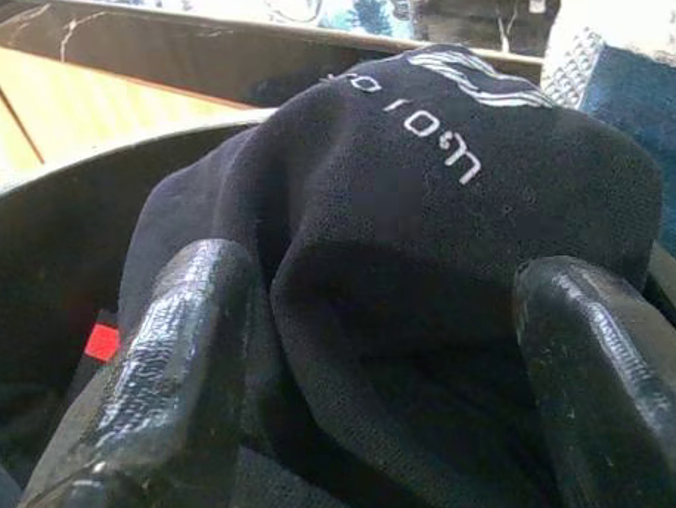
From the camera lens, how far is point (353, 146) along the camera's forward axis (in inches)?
5.16

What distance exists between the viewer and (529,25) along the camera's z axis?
16.81 inches

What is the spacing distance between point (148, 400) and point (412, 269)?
0.073 metres

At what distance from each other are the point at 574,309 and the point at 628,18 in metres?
0.225

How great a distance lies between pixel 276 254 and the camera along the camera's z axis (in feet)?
0.436

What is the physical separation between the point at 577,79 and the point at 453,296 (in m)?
0.238

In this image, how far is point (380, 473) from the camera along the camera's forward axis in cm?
11.5

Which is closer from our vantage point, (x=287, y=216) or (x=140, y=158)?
(x=287, y=216)

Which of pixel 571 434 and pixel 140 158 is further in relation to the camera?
pixel 140 158

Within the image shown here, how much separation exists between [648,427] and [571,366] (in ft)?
0.060

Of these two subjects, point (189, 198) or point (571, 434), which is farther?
point (189, 198)

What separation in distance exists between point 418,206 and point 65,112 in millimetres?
957

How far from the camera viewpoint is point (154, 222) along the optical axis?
0.170 m

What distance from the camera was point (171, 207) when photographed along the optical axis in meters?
0.170

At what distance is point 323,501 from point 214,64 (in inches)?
23.38

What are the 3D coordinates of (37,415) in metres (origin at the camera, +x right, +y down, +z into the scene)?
(-0.122, 0.066, 0.249)

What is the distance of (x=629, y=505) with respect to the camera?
68mm

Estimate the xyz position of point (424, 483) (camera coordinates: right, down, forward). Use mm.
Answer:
(16, 42, 113)

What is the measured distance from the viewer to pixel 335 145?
13.4cm

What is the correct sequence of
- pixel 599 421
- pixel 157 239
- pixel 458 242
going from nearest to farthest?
pixel 599 421
pixel 458 242
pixel 157 239

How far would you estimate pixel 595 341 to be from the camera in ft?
0.252

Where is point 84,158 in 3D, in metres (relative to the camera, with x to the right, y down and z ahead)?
(-0.097, -0.037, 0.229)

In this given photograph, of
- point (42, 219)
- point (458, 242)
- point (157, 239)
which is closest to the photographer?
point (458, 242)
